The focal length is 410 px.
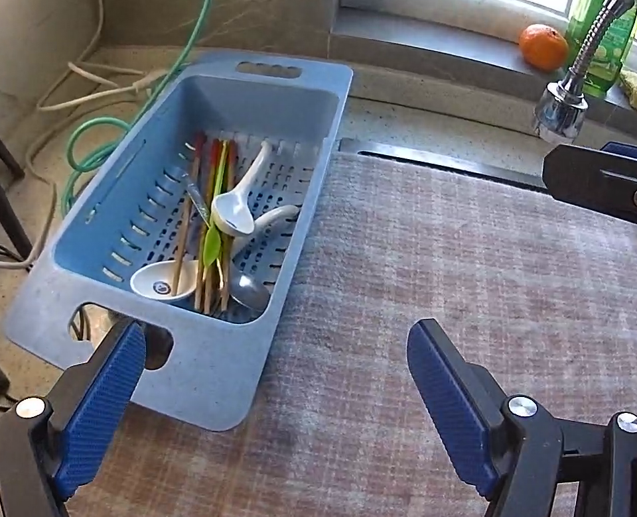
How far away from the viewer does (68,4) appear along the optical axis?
1.267 feet

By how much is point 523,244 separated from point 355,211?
0.535ft

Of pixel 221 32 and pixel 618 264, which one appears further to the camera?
pixel 221 32

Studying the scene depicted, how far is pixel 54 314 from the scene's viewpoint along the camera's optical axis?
222 millimetres

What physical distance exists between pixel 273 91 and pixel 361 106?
16.1 cm

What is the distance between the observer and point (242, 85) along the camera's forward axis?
0.384 m

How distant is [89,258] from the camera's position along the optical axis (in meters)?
0.291

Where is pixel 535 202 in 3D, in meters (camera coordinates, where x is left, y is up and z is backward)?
(-0.226, 0.052, -0.377)

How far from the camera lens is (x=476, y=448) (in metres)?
0.073

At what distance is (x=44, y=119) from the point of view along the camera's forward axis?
41.4 cm

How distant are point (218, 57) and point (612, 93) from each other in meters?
0.562

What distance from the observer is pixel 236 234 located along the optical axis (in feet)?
1.017

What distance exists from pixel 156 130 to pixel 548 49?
19.55 inches

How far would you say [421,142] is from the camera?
473mm

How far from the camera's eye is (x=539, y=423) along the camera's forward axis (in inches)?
2.81

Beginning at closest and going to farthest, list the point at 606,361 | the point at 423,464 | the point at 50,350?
the point at 50,350, the point at 423,464, the point at 606,361

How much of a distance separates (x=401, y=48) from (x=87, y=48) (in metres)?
0.440

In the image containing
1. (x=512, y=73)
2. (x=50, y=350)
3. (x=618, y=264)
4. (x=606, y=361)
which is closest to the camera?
(x=50, y=350)

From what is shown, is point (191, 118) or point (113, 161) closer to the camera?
point (113, 161)

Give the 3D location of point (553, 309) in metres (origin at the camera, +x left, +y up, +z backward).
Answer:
(-0.202, -0.049, -0.308)

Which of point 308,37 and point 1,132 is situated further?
point 308,37

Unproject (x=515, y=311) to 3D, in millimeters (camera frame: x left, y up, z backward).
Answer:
(-162, -46, -305)

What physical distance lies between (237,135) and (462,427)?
0.408 m
